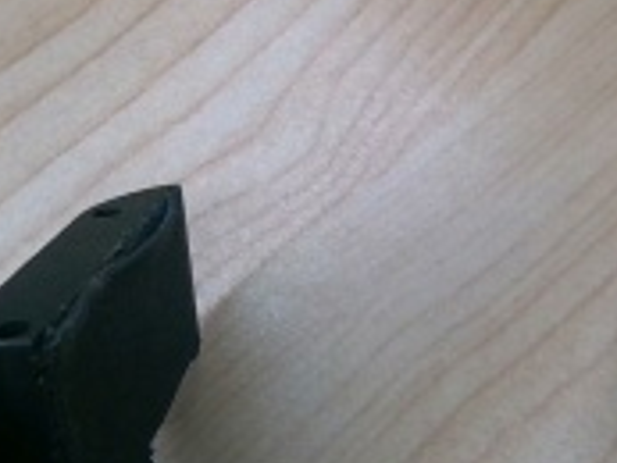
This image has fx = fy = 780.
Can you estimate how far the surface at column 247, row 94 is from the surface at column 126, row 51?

0.022m

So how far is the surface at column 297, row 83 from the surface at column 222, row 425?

0.054m

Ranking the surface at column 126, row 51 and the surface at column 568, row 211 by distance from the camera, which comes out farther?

The surface at column 126, row 51

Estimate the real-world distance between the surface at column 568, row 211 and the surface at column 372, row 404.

0.039m

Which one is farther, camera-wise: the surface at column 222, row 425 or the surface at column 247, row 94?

The surface at column 247, row 94

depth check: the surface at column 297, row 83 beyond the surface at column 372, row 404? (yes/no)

Yes

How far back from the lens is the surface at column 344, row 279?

0.106m

